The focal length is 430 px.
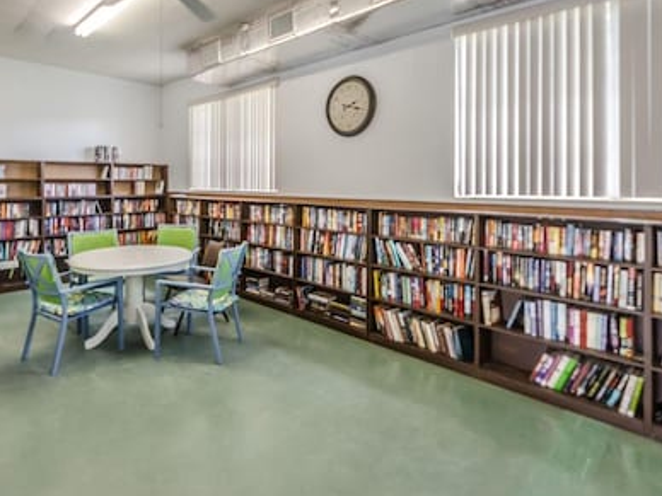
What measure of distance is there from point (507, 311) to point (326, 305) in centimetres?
161

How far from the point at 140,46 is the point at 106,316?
3020mm

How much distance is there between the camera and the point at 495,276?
3230 mm

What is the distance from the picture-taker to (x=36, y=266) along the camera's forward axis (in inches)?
117

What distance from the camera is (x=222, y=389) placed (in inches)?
113

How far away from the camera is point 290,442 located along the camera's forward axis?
93.0 inches

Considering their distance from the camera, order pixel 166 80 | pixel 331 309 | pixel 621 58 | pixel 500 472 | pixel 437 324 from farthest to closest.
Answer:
pixel 166 80 → pixel 331 309 → pixel 437 324 → pixel 621 58 → pixel 500 472

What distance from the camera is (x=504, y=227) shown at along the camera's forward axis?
318cm

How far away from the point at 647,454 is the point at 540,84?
2.28 meters

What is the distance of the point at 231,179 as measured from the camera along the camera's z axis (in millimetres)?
5498

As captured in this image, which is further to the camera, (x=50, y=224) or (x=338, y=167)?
(x=50, y=224)

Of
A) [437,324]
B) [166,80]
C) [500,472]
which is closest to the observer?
[500,472]

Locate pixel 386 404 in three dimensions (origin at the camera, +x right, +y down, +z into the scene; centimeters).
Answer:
(32, 97, 283)

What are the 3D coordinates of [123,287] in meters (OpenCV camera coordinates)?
(-1.74, 0.32, 3.47)

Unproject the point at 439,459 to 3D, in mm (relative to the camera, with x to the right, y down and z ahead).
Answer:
(519, 1045, 2311)

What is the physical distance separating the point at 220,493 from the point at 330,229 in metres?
2.58

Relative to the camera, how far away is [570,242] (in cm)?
291

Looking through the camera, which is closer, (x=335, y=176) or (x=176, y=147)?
(x=335, y=176)

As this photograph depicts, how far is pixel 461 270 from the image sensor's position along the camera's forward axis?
3.38 meters

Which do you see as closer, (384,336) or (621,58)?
(621,58)

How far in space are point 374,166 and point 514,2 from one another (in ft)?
5.41

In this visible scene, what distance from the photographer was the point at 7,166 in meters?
4.99

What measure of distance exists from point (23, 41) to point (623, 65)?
221 inches
